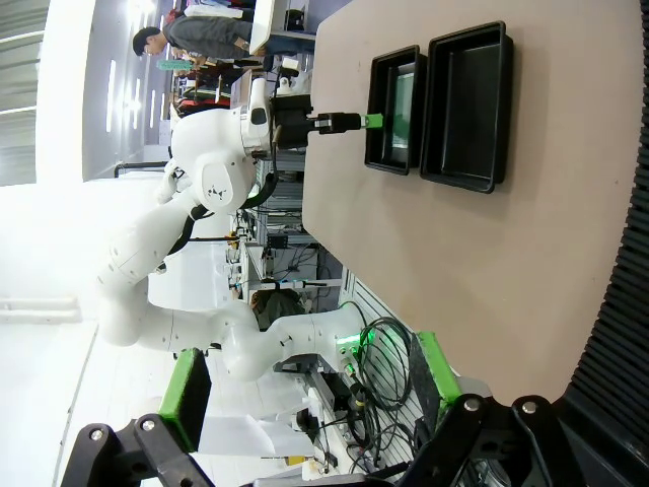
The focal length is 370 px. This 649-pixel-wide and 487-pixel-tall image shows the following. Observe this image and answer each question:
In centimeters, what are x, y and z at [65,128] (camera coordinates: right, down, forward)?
(-288.6, -136.6, 318.9)

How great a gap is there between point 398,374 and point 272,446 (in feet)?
1.450

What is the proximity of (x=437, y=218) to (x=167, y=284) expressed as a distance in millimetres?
2705

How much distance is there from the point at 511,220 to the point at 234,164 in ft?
1.348

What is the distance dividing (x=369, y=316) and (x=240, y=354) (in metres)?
0.364

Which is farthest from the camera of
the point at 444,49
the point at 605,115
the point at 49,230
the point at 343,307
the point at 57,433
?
the point at 49,230

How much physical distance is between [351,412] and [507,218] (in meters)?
0.902

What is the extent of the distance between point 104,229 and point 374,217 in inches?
159.60

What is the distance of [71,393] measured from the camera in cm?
274.9

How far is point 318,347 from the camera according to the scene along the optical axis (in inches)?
39.05

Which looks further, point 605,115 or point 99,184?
point 99,184

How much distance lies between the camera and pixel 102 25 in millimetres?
3292

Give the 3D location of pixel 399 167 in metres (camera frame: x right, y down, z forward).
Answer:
(0.112, -0.128, 0.544)

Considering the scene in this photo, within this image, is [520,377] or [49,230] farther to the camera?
[49,230]

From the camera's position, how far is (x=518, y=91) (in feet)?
1.077

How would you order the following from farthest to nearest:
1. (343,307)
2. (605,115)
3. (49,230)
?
(49,230), (343,307), (605,115)

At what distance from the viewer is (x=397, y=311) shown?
1.939 feet

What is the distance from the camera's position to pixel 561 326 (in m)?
0.295

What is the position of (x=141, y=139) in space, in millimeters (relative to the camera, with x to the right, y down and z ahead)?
(-3634, -2211, 6391)

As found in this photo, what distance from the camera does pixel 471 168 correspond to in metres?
0.411

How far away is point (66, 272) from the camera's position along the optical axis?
3.659 m

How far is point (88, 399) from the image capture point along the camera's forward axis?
2.777 m

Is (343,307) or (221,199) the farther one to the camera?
(343,307)
